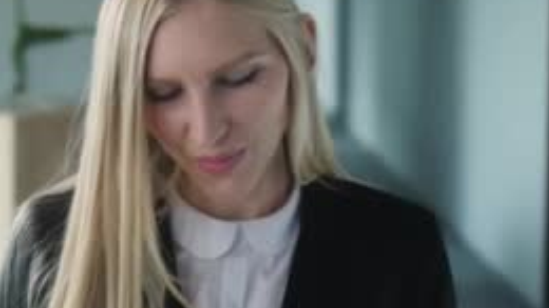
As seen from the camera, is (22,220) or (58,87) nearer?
(22,220)

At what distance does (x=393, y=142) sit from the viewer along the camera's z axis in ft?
32.0

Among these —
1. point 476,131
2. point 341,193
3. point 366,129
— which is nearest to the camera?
point 341,193

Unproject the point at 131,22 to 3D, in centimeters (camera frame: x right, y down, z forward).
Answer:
(-13, -12, 106)

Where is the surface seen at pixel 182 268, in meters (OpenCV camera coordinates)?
(-0.09, 0.12, 1.21)

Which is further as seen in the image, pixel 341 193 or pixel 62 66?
pixel 62 66

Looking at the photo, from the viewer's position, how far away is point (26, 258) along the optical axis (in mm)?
1217

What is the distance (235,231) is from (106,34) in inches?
10.3

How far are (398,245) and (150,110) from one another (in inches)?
11.7

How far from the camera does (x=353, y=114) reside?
12.4 metres

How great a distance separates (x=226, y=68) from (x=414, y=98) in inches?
304

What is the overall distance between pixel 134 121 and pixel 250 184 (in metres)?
0.17

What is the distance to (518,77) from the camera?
6053 millimetres

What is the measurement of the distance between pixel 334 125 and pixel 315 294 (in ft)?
40.6

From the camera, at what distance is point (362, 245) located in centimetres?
122

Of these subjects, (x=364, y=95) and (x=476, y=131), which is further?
(x=364, y=95)

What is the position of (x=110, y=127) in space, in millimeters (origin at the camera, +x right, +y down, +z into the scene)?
(-154, -25, 1107)

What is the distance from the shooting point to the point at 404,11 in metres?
9.01

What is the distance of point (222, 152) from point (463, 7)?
6176mm

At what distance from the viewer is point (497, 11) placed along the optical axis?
6387mm

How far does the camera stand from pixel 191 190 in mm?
1242

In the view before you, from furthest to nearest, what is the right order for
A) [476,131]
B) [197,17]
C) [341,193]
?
[476,131]
[341,193]
[197,17]

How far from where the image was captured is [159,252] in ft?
3.85
